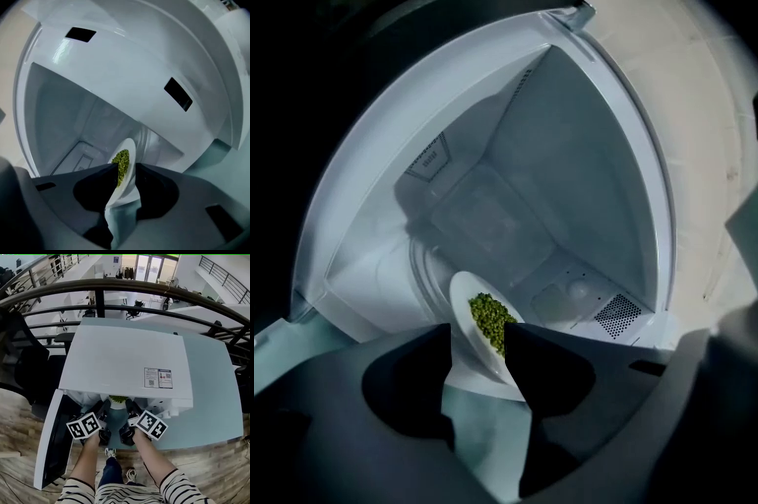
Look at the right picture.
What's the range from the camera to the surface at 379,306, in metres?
0.079 m.

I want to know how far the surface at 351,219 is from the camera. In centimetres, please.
4.5 cm.

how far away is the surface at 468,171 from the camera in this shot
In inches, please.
10.3 in.

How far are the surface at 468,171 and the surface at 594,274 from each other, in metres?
0.308 m.

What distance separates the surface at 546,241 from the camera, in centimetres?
37.7 cm.

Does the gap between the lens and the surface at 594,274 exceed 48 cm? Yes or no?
No.

